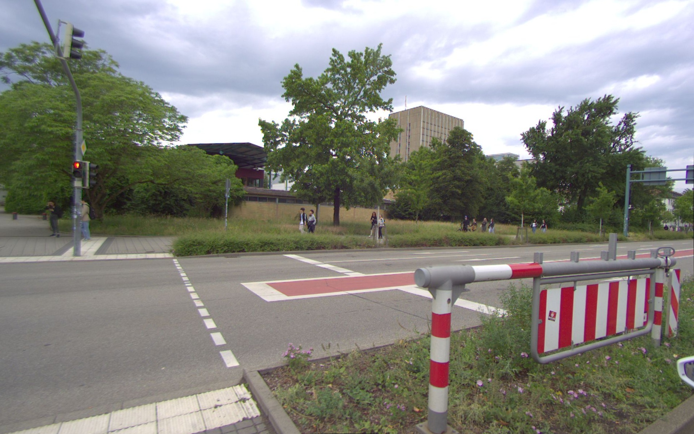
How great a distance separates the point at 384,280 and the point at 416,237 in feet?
38.5

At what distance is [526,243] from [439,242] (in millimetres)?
7870

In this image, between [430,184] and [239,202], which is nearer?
[239,202]

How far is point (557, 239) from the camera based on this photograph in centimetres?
2901

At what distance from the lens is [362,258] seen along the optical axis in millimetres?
13815

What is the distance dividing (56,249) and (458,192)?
1421 inches

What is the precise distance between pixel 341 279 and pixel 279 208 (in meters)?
28.8

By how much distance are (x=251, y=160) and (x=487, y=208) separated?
40149 millimetres

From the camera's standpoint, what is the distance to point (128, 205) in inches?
1108

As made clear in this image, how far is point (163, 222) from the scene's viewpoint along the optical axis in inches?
848

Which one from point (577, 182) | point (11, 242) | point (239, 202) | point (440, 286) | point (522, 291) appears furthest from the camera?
point (577, 182)

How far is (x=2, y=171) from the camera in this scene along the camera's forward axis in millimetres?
16578

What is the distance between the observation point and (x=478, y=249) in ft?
64.0

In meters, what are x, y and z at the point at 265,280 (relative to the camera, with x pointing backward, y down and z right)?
(-8.60, 1.41, -2.03)

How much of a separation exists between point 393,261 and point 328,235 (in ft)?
16.5

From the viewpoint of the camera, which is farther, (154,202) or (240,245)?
(154,202)

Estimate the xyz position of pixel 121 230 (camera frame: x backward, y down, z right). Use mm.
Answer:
(-18653, 563, -11961)

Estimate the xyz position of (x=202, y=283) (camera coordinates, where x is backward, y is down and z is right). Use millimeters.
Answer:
(-8065, 1392, -3329)

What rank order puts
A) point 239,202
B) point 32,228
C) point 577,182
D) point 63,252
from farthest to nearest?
point 577,182 → point 239,202 → point 32,228 → point 63,252

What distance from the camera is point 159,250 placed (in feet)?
46.0

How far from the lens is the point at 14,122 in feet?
48.0

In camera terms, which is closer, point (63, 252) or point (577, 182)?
point (63, 252)

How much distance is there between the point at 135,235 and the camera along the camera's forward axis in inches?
696
